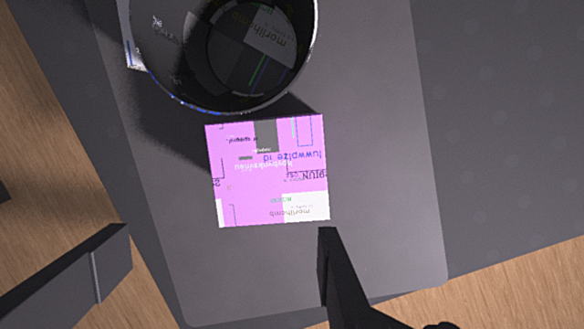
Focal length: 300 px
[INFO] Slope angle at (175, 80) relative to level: 84 degrees
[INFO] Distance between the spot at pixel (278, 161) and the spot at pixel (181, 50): 12.5 centimeters
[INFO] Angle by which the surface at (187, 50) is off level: 77 degrees
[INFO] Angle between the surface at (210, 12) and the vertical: 16 degrees
